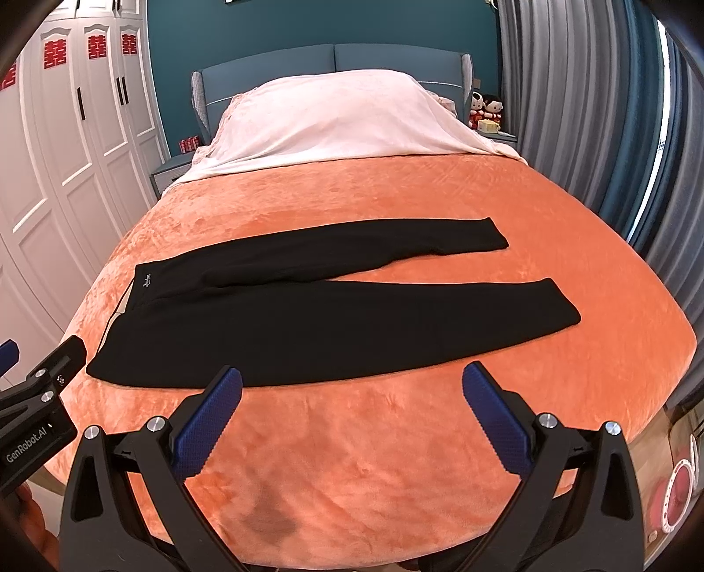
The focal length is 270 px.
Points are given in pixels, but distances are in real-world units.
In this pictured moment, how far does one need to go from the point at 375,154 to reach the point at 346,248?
666 mm

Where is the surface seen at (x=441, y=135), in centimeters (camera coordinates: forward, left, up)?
(100.9, -38.9, 66.4)

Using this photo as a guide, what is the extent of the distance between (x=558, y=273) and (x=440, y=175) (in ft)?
1.765

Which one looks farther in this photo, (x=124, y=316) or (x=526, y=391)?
(x=124, y=316)

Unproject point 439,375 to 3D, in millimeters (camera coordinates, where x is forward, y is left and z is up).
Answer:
(325, -112, -112)

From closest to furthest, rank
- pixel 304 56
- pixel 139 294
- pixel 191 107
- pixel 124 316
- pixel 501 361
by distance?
pixel 501 361, pixel 124 316, pixel 139 294, pixel 304 56, pixel 191 107

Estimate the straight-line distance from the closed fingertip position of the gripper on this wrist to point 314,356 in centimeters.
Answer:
23.1

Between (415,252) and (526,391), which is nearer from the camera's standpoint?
(526,391)

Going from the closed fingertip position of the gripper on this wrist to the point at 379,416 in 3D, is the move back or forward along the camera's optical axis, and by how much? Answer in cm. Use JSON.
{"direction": "forward", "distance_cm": 16.2}

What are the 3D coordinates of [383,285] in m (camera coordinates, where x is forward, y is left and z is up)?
(0.442, -0.052, 0.005)

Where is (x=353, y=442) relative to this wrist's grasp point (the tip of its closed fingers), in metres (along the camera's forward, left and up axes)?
(0.140, 0.000, -0.135)

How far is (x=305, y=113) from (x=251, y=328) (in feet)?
3.159

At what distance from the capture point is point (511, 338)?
348 millimetres

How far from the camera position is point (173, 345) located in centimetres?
36.0

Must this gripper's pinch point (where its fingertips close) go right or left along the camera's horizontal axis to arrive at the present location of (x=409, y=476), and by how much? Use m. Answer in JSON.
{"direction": "right", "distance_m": 0.060}

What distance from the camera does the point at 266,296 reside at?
0.432 metres

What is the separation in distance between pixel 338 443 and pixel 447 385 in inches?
5.97

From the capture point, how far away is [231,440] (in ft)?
0.881

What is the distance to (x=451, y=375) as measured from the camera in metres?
0.323

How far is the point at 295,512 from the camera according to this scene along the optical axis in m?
0.207

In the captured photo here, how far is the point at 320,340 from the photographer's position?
36.7 centimetres

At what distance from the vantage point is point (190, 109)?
1471 mm

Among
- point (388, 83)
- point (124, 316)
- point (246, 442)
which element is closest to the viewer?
point (246, 442)

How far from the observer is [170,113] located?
1.450m

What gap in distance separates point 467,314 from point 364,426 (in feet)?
0.730

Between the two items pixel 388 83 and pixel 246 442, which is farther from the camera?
pixel 388 83

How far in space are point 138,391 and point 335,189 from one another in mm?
710
